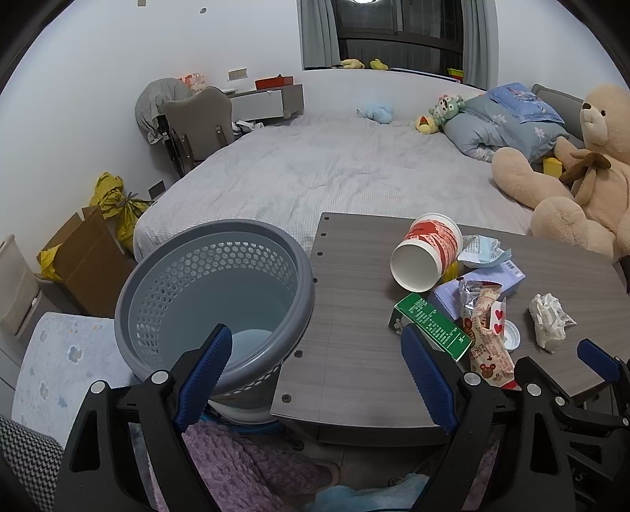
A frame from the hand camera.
> Has the bed at (334, 173) got more than 16 inches of space between it and the camera?
Yes
> What's the distance from my viewpoint to the chair at (197, 122) in inches? Round it.
45 inches
> Where along the depth axis is the grey perforated basket at (212, 299), counting from the camera in inches? Round it.
17 inches
> Could you check which is nearer to the camera, the cup at (427, 252) or the spot at pixel (365, 91)?
The cup at (427, 252)
> Camera-to-spot at pixel (151, 245) range in inches? Round it.
25 inches
